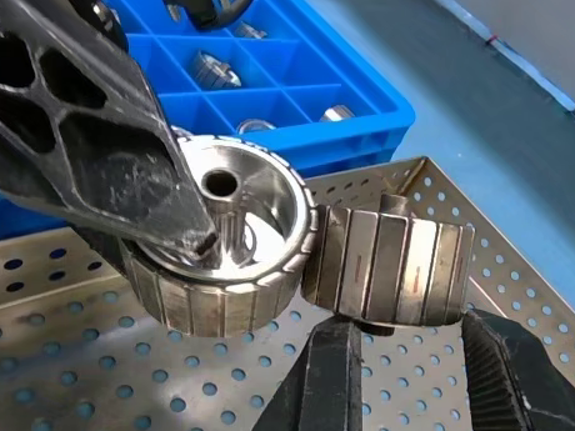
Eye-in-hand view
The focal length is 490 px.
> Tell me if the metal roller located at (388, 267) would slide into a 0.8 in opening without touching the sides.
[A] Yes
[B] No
[B]
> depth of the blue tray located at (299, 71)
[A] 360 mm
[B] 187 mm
[A]
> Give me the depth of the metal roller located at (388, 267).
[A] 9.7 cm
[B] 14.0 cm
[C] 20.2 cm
[A]
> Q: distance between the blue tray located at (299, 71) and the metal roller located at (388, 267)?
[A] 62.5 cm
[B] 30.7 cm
[B]
